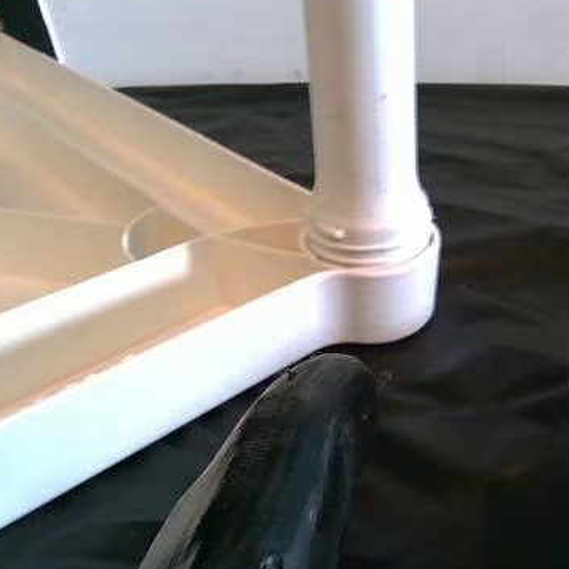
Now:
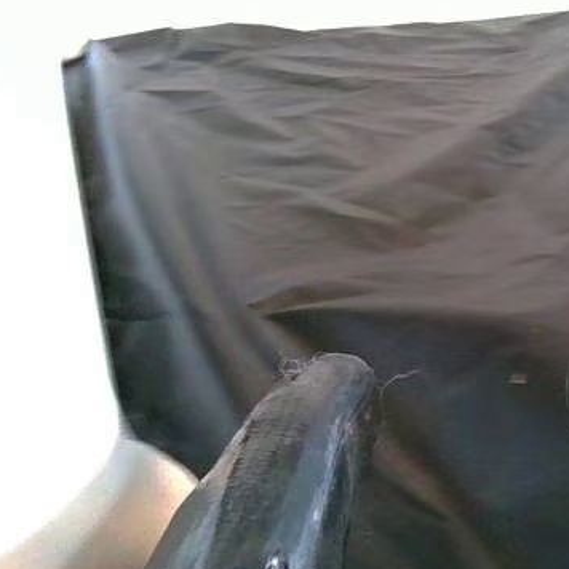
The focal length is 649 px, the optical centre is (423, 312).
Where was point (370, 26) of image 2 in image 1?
[451, 82]
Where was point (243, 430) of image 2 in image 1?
on the gripper
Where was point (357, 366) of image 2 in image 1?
on the gripper
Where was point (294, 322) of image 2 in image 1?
hidden
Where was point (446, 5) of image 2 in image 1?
[532, 70]
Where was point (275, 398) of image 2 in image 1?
on the gripper
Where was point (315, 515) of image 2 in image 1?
on the gripper
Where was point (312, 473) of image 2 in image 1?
on the gripper
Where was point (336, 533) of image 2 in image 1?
on the gripper
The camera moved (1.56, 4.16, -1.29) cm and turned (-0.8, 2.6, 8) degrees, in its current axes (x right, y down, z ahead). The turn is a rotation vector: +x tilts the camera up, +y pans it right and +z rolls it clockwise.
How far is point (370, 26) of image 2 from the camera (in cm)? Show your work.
Same point in image 1: (451, 82)
Lens distortion: small
Corrected for the turn = (451, 82) rotated by (0.8, -2.6, -8) degrees = (389, 72)
Shift in y = 72 - 26 = 46 px
Pixels from centre = 72 - 312 = -240 px
Depth = (focal length * move down - pixels from centre * move ahead) / shift = (649 * 4.16 - (-240) * (-1.29)) / 46 = (2699.84 - 309.6) / 46 = 2390.24 / 46 = 52.0 cm
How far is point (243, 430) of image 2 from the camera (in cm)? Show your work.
Same point in image 1: it moves with the camera, so can't triangulate
Depth: about 7.4 cm
